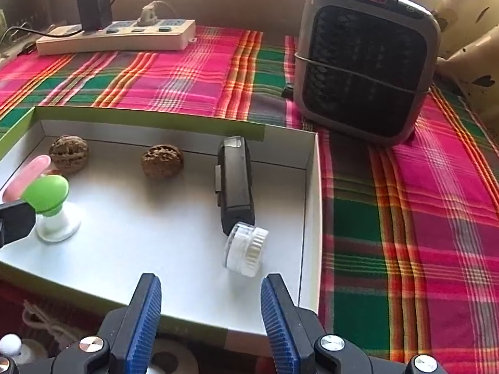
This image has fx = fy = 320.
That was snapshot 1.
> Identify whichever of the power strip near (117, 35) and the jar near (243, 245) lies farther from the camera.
the power strip
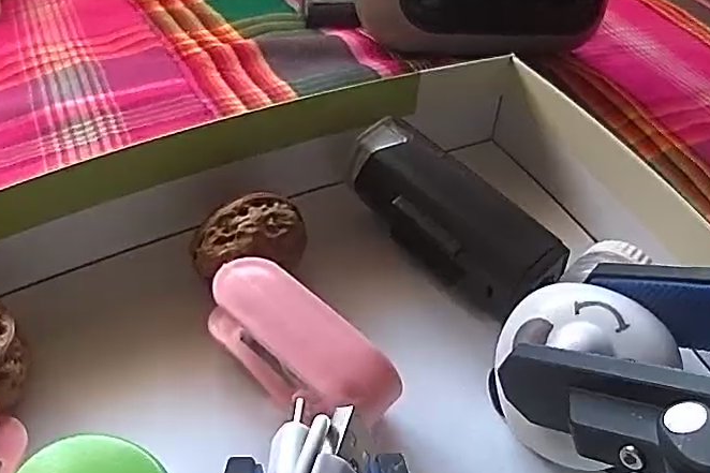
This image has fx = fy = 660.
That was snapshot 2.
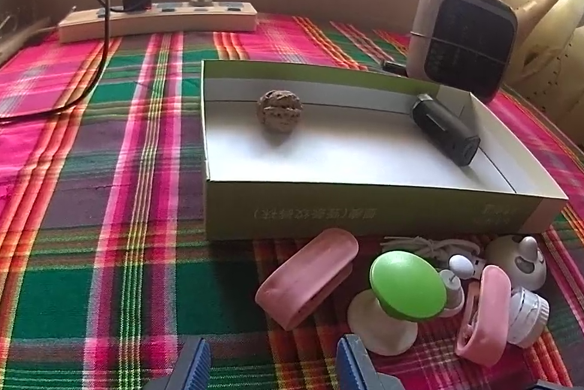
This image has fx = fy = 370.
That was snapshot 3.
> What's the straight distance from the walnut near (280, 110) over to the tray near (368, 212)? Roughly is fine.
4 inches
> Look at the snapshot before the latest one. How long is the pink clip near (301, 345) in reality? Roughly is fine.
2 inches
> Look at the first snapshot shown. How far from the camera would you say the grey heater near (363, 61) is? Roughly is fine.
8 inches
